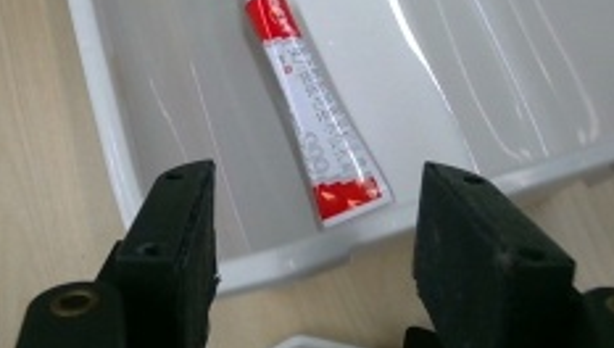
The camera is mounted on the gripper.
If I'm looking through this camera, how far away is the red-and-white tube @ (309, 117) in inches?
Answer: about 10.5 inches
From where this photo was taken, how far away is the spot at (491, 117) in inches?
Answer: about 11.1 inches
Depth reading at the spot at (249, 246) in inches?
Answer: about 10.6 inches
